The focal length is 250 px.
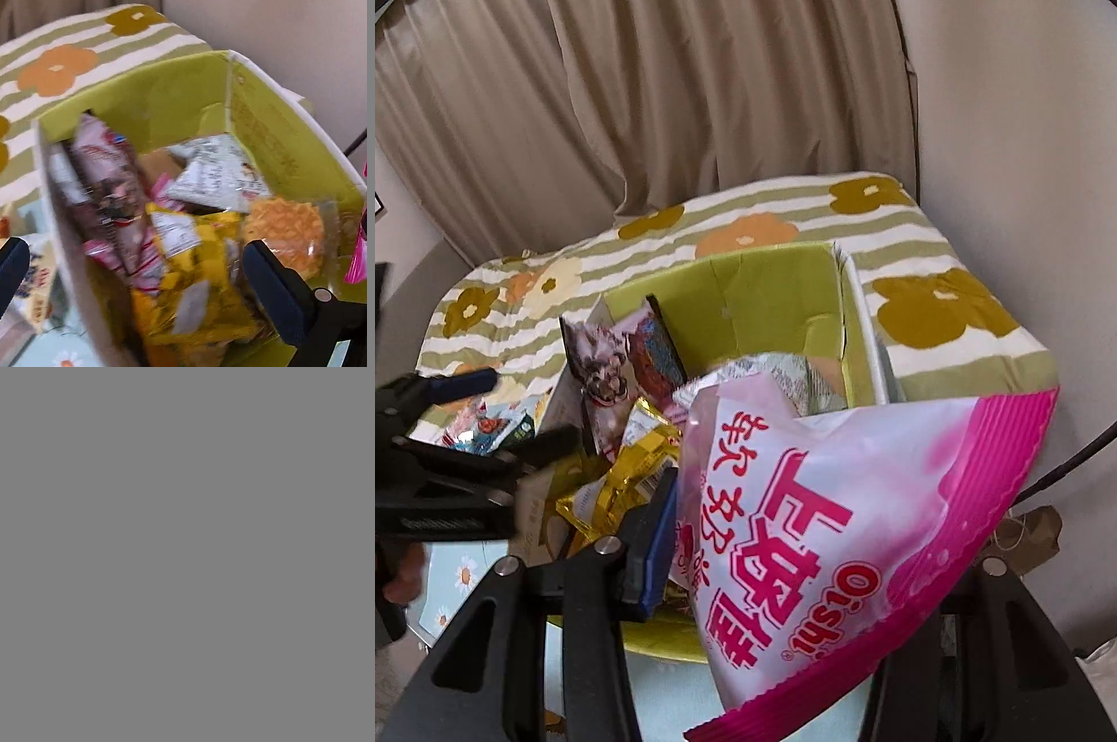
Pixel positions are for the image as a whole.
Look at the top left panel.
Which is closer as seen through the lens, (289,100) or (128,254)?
(128,254)

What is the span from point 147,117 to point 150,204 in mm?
145

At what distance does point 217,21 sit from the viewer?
87.1cm

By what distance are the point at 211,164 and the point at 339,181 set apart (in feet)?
0.43

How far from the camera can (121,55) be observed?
29.73 inches

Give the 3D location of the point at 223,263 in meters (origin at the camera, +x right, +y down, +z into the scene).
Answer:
(0.029, 0.055, 0.168)

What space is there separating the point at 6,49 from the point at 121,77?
931mm

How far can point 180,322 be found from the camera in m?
0.15

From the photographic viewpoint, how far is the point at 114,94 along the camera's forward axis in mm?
255

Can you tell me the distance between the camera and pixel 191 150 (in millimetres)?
276

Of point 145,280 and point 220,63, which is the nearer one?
point 145,280

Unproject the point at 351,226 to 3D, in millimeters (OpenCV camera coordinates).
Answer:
(171, 44, 212)

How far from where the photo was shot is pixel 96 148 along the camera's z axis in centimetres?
18.4

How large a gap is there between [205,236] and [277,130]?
16.3cm

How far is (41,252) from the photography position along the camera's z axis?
0.21 m

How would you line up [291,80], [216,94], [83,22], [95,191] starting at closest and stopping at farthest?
[95,191] → [216,94] → [291,80] → [83,22]

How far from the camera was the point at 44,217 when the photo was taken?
30.1 centimetres
